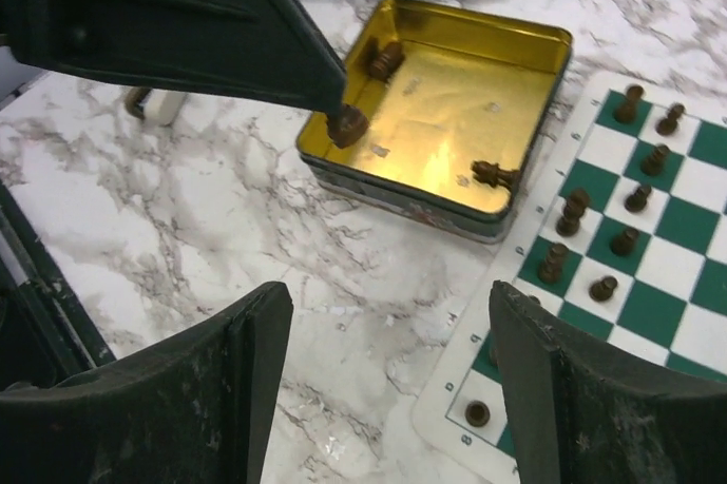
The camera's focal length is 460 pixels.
Query: Compared with the jaws, is the dark brown pawn at (654, 161) on the left or the right? Format: JSON
Result: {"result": "right"}
Query: how far sideways is the board at (726, 309) from the tool tip
(in centimeters) Format: JSON Count right as positive.
Result: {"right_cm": 22.3}
Query: lateral offset of the gold tin at (456, 110) from the gripper fingers (centimeters)? Format: JSON Positive means right.
Result: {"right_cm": 5.1}
Query: Would the board at (726, 309) remain out ahead of the end effector after it moves 20 cm forward? Format: JSON
Result: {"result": false}
Query: Along the approach direction, how far must the gripper still advance to reach the dark brown pawn at (654, 161) (centimeters)? Format: JSON
Result: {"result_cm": 17.8}
Query: how far in front of the tool tip is the gold tin at (456, 110), along the approach
(in centimeters) Format: JSON
Result: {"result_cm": 25.9}
